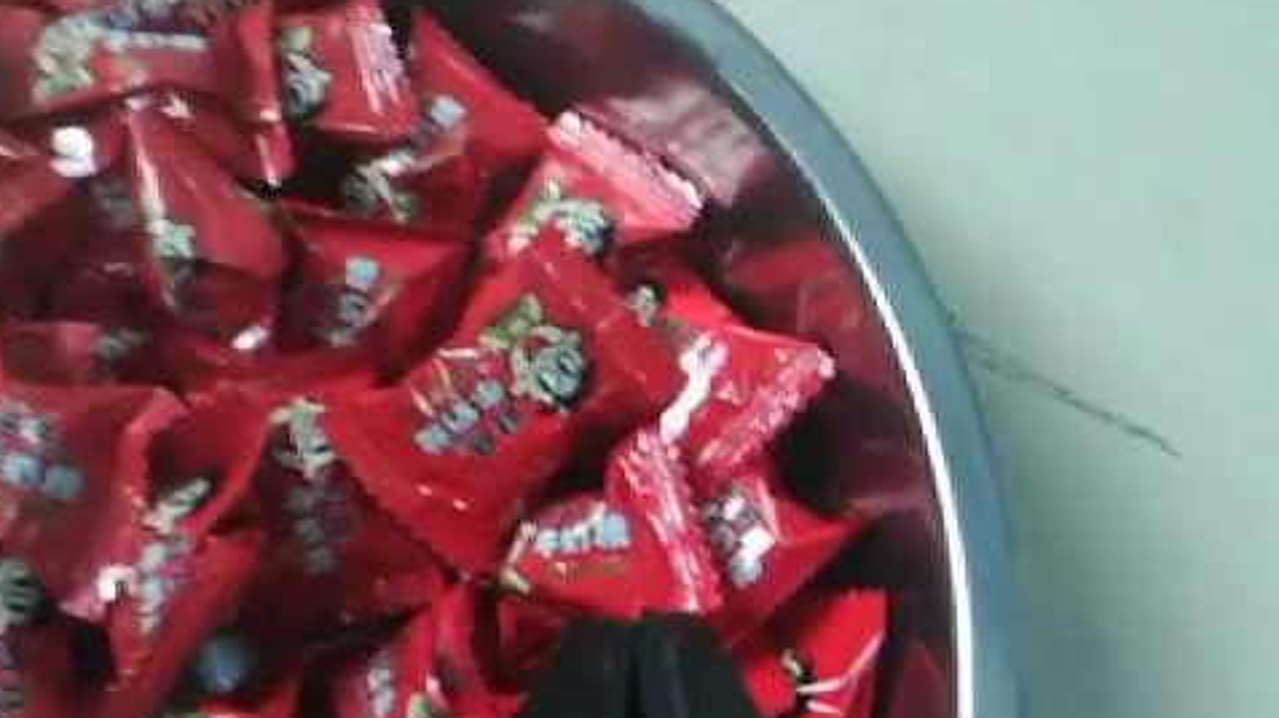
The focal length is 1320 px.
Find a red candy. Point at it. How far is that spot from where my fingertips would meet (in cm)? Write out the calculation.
Where the fingertips would meet: at (635, 705), depth ≈ 12.0 cm
Red candy: at (548, 365), depth ≈ 17.8 cm
Ahead = object depth - fingertip depth = 17.8 - 12.0 = 5.8 cm
Right of the fingertips ≈ -1.2 cm
Down from the fingertips ≈ -3.0 cm
Distance = sqrt(ahead^2 + right^2 + down^2) = sqrt(5.8^2 + (-1.2)^2 + (-3.0)^2) = 6.6 cm
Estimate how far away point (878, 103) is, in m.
0.221
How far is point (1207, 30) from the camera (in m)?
0.223
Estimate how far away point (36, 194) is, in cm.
18.2
